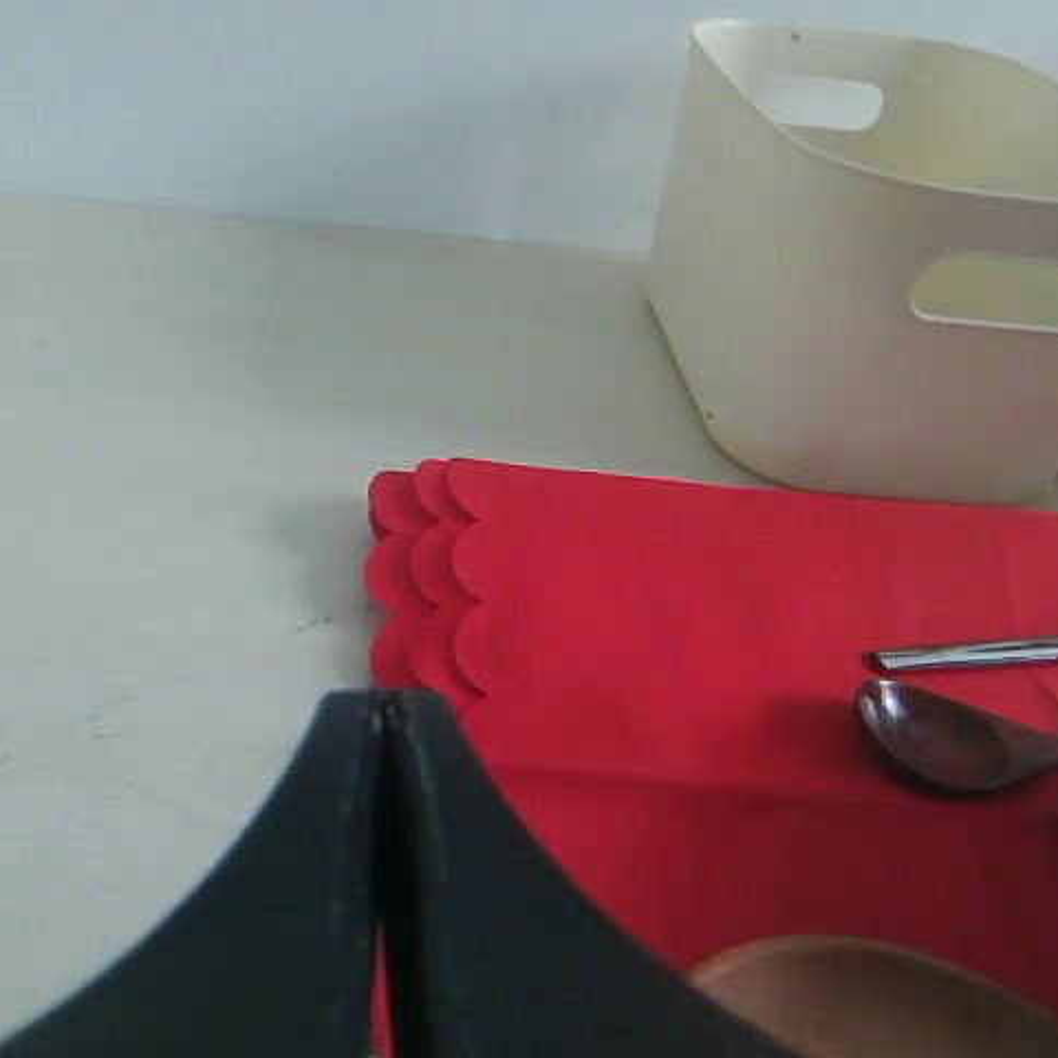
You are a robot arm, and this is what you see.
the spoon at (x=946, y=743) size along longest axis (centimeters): 6.1
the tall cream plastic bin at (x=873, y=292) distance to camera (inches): 16.1
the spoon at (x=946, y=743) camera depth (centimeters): 34.6
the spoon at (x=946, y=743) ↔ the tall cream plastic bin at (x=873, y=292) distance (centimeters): 16.6
